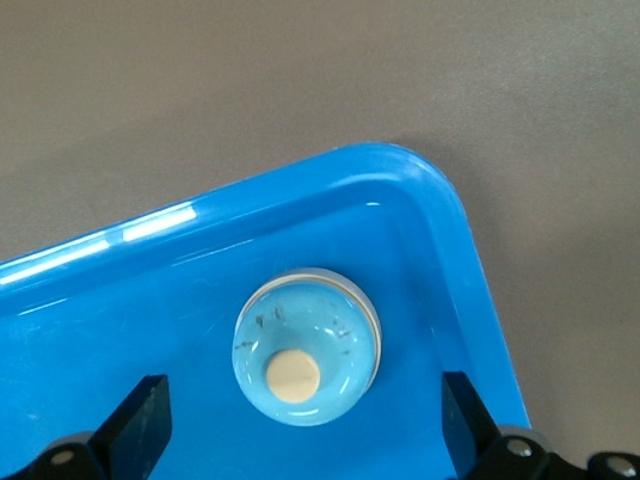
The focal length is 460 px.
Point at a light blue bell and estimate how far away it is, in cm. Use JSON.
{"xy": [306, 346], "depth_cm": 17.1}
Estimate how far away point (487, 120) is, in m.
0.195
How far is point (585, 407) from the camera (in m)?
0.199
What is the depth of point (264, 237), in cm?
20.8
